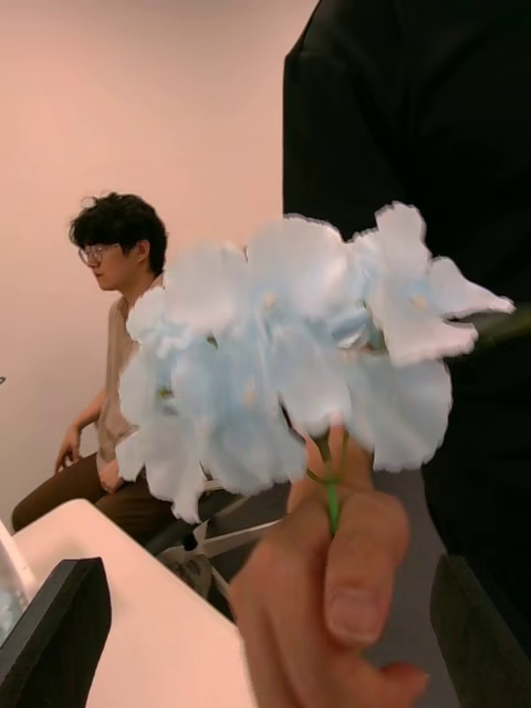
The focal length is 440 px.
the depth at pixel (120, 680)? Roughly is fine. Write numbers in words. Five hundred fifty-four millimetres.
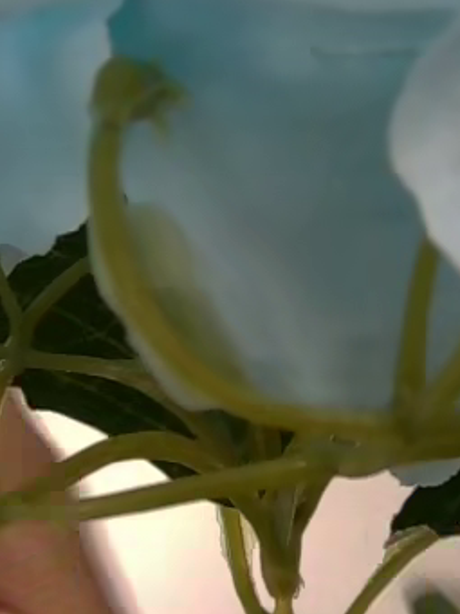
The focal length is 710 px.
the depth at pixel (168, 593)? Roughly is fine. Write numbers in words. Five hundred eight millimetres.
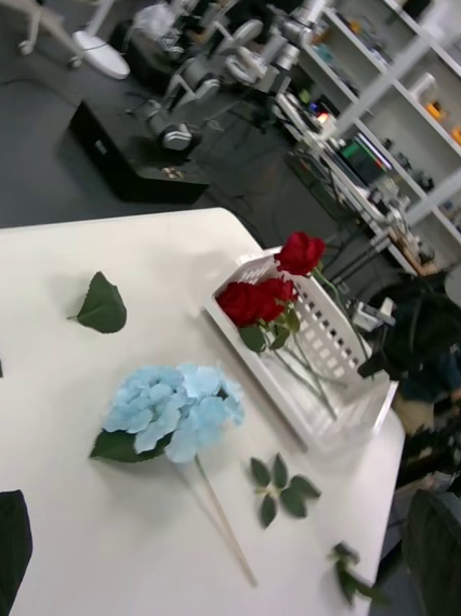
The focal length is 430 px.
the depth at the red flowers @ (260, 300)? Roughly is fine. Write numbers in words. Seven hundred sixty-six millimetres.
